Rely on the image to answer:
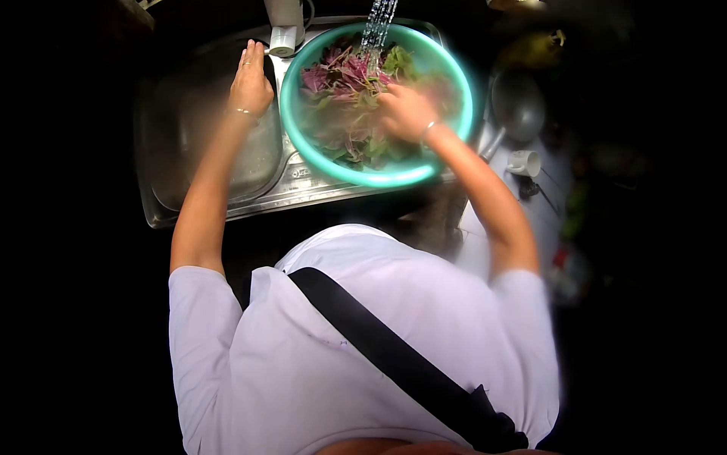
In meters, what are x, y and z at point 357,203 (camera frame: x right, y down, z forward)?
(-0.027, -0.125, 1.343)

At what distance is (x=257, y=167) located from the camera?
0.557m

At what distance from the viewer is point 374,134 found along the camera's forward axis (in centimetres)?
41.1

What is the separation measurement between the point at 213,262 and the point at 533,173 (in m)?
0.726

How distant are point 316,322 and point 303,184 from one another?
0.313m

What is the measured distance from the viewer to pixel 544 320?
0.170 m

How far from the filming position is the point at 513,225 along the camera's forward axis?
276 millimetres

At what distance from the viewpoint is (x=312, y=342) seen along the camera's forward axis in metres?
0.151

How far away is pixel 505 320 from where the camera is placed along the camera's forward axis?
6.80 inches

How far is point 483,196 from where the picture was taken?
29.5 centimetres

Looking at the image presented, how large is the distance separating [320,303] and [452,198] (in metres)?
0.534

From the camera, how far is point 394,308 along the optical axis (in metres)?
0.185

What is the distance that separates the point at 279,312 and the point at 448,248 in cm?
51.7

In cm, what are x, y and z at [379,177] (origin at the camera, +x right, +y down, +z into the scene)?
(3.0, -7.9, 37.9)

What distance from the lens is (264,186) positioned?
16.84 inches

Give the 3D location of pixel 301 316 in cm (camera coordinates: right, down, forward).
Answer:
(-4.9, 7.4, 17.4)

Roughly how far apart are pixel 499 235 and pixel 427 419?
256 millimetres
